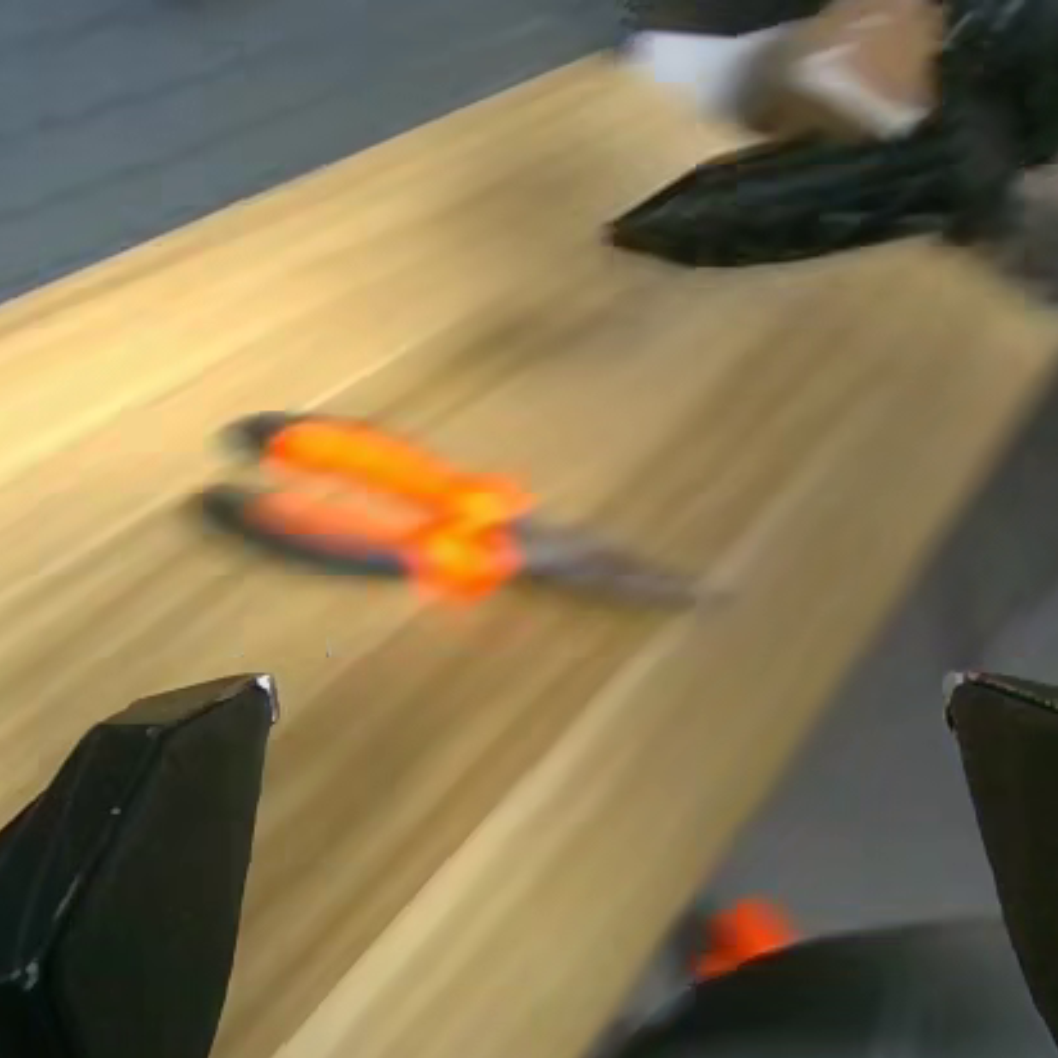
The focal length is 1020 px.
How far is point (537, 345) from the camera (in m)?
0.38
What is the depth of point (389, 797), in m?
0.27
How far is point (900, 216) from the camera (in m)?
0.23
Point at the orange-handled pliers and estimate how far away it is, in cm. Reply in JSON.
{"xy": [404, 514], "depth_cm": 31.1}
